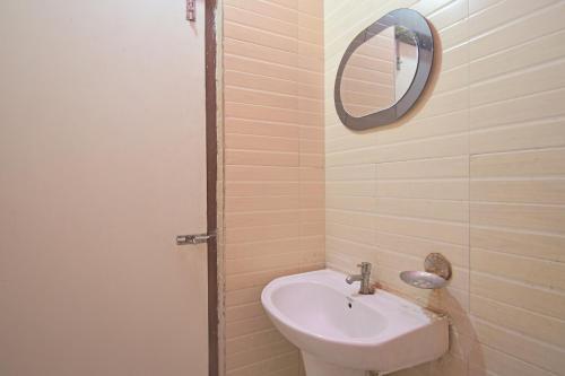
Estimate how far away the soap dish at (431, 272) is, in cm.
81.2
